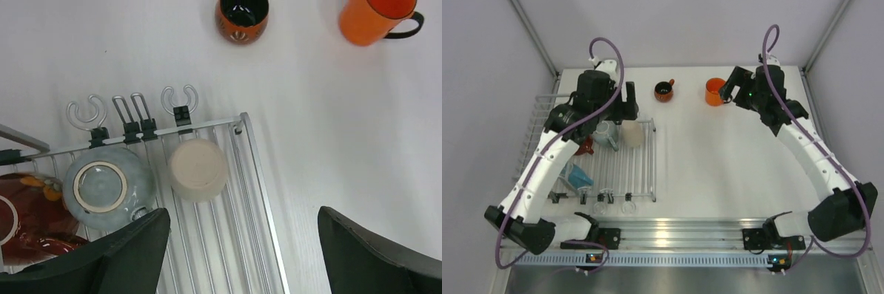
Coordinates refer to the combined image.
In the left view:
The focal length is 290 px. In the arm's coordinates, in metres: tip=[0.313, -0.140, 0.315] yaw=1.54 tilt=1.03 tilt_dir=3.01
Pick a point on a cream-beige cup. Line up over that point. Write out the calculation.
Cream-beige cup: pixel (196, 170)
Going straight down, the gripper lands at: (210, 219)
Gap right in the image ≈ -0.023 m
Gap up in the image ≈ 0.047 m
Image right, in the arm's axes = (cos(yaw), sin(yaw)) = (cos(1.54), sin(1.54)) = (0.031, 1.000)
Image up, in the arm's axes = (-sin(yaw), cos(yaw)) = (-1.000, 0.031)
Move = gap right × image right + gap up × image up = -0.023 × (0.031, 1.000) + 0.047 × (-1.000, 0.031) = (-0.048, -0.022) m
Target = tip + move = (0.313, -0.140) + (-0.048, -0.022) = (0.265, -0.162) m
Length of the move = √((-0.048)² + (-0.022)²) = 0.053 m
Lined up before the move (within 0.02 m)? 0.053 ≥ 0.02, so no
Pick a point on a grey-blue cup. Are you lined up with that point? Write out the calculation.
Grey-blue cup: pixel (104, 187)
Going straight down, the gripper lands at: (210, 219)
Gap right in the image ≈ -0.117 m
Gap up in the image ≈ 0.031 m
Image right, in the arm's axes = (cos(yaw), sin(yaw)) = (cos(1.54), sin(1.54)) = (0.031, 1.000)
Image up, in the arm's axes = (-sin(yaw), cos(yaw)) = (-1.000, 0.031)
Move = gap right × image right + gap up × image up = -0.117 × (0.031, 1.000) + 0.031 × (-1.000, 0.031) = (-0.035, -0.116) m
Target = tip + move = (0.313, -0.140) + (-0.035, -0.116) = (0.278, -0.256) m
Length of the move = √((-0.035)² + (-0.116)²) = 0.121 m
Lined up (within 0.02 m)? 0.121 ≥ 0.02, so no
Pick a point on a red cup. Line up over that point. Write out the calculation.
Red cup: pixel (22, 222)
Going straight down, the gripper lands at: (210, 219)
Gap right in the image ≈ -0.197 m
Gap up in the image ≈ -0.005 m
Image right, in the arm's axes = (cos(yaw), sin(yaw)) = (cos(1.54), sin(1.54)) = (0.031, 1.000)
Image up, in the arm's axes = (-sin(yaw), cos(yaw)) = (-1.000, 0.031)
Move = gap right × image right + gap up × image up = -0.197 × (0.031, 1.000) + (-0.005) × (-1.000, 0.031) = (-0.001, -0.197) m
Target = tip + move = (0.313, -0.140) + (-0.001, -0.197) = (0.312, -0.337) m
Length of the move = √((-0.001)² + (-0.197)²) = 0.197 m
Lined up before the move (within 0.02 m)? 0.197 ≥ 0.02, so no
